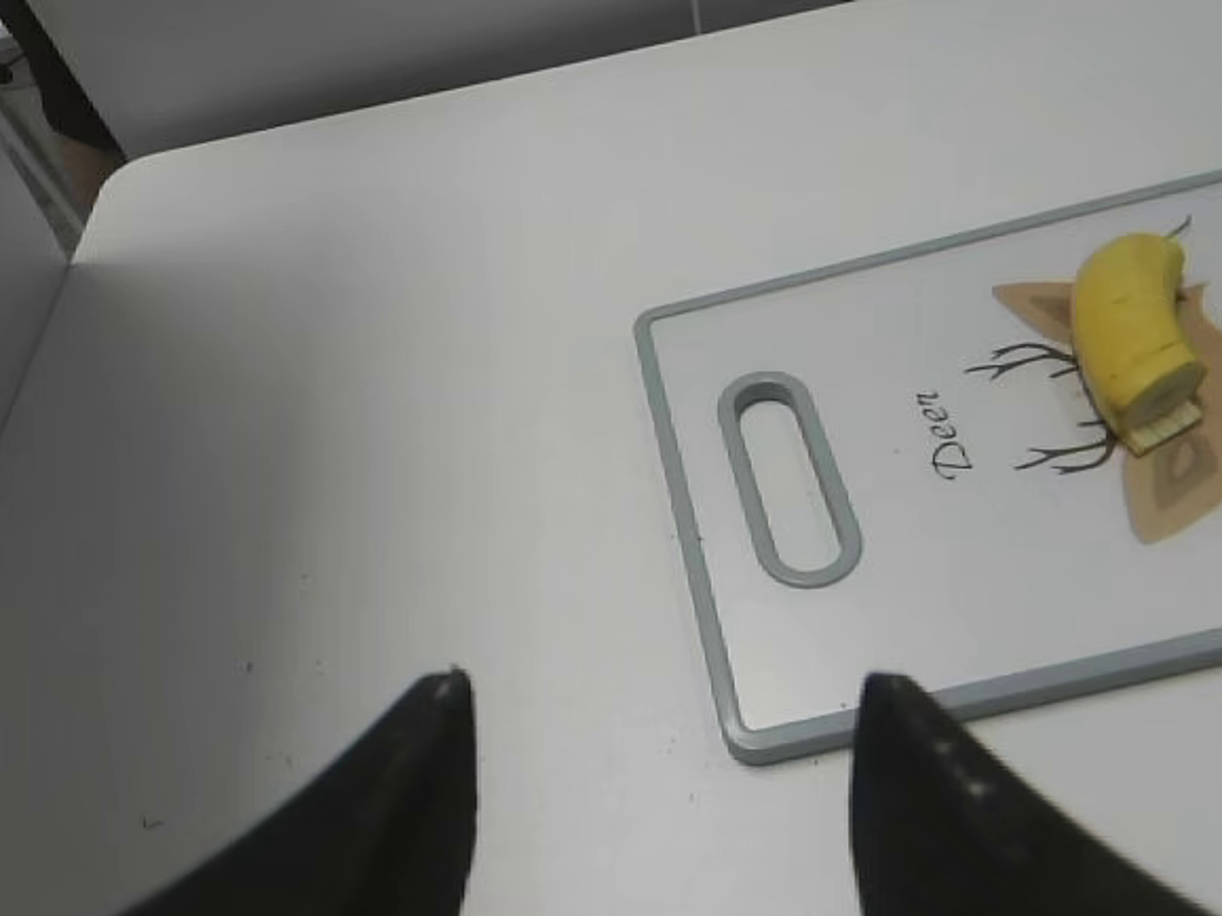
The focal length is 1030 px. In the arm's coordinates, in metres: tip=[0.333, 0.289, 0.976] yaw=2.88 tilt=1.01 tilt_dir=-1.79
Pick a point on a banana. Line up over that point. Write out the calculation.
Banana: pixel (1140, 368)
Spot straight below the gripper: below the picture
Offset right in the picture ≈ 0.166 m
Offset up in the picture ≈ 0.216 m
Picture right, in the arm's axes = (cos(yaw), sin(yaw)) = (cos(2.88), sin(2.88)) = (-0.966, 0.259)
Picture up, in the arm's axes = (-sin(yaw), cos(yaw)) = (-0.259, -0.966)
Move = offset right · picture right + offset up · picture up = 0.166 · (-0.966, 0.259) + 0.216 · (-0.259, -0.966) = (-0.216, -0.166) m
Target = tip + move = (0.333, 0.289) + (-0.216, -0.166) = (0.117, 0.123) m
Distance to move = √((-0.216)² + (-0.166)²) = 0.272 m
Already lined up (within 0.02 m)? 0.272 ≥ 0.02, so no
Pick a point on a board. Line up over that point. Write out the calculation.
Board: pixel (906, 494)
Spot straight below the gripper: below the picture
Offset right in the picture ≈ 0.082 m
Offset up in the picture ≈ 0.188 m
Picture right, in the arm's axes = (cos(yaw), sin(yaw)) = (cos(2.88), sin(2.88)) = (-0.966, 0.259)
Picture up, in the arm's axes = (-sin(yaw), cos(yaw)) = (-0.259, -0.966)
Move = offset right · picture right + offset up · picture up = 0.082 · (-0.966, 0.259) + 0.188 · (-0.259, -0.966) = (-0.128, -0.160) m
Target = tip + move = (0.333, 0.289) + (-0.128, -0.160) = (0.205, 0.129) m
Distance to move = √((-0.128)² + (-0.160)²) = 0.205 m
Already lined up (within 0.02 m)? 0.205 ≥ 0.02, so no
